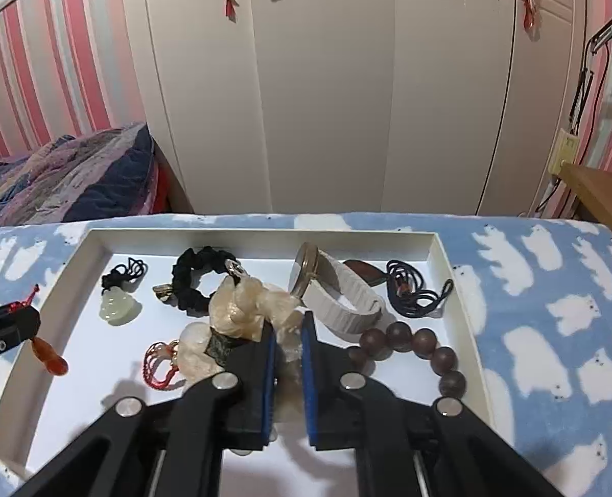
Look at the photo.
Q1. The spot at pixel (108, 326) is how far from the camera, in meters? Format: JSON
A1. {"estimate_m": 0.219}

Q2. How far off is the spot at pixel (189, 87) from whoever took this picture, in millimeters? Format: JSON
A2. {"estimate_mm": 815}

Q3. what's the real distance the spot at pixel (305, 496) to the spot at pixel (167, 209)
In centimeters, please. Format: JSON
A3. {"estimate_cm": 108.3}

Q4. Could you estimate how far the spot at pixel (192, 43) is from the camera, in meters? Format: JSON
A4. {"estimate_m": 0.720}

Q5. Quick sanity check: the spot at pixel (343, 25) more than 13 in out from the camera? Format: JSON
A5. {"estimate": true}

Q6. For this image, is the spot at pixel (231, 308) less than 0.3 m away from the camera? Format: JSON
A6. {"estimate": true}

